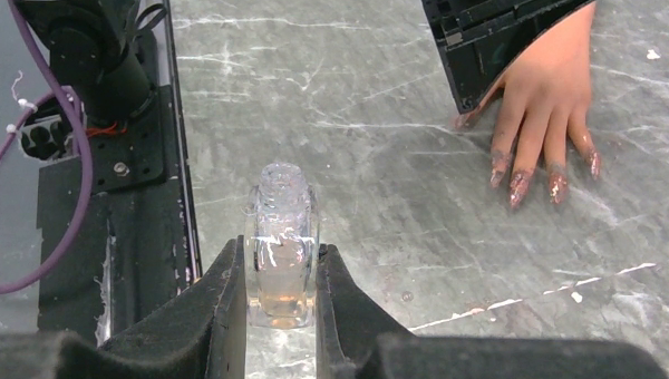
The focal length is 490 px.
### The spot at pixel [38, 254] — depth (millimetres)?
Roughly 378 mm.

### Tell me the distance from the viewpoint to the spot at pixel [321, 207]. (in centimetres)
The spot at pixel [321, 207] sits about 39.1 cm away.

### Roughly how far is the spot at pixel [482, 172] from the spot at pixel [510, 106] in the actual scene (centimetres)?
Around 5.9 cm.

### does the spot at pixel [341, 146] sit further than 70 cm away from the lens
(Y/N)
N

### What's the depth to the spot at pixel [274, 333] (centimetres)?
The camera is 8.0 cm from the spot at pixel [274, 333].

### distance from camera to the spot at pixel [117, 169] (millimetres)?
Somewhere near 408 mm.

